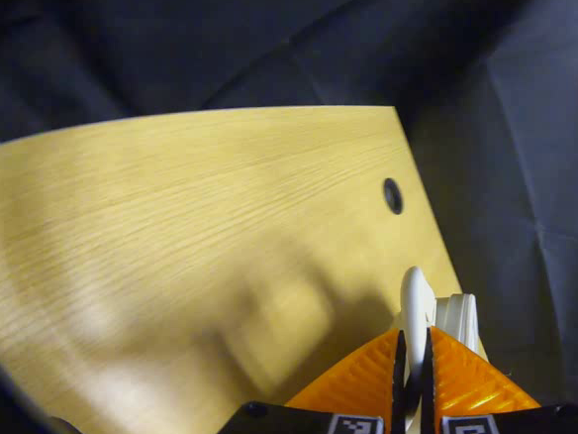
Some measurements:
Is it point (463, 5) or point (227, 220) that's farther from the camera? Answer: point (463, 5)
How far from the camera would you say point (346, 409) is? Answer: 7.6 centimetres
Which is nearer to us in this shot, point (332, 395) or point (519, 56)? Answer: point (332, 395)
Is the camera more than 8 centimetres away from point (406, 348)? Reply YES or NO. Answer: YES
What distance is point (518, 336) from the camera at? Answer: 45.2 centimetres
Give me the direct distance from point (406, 348) to point (518, 336). Answer: 55.2 centimetres
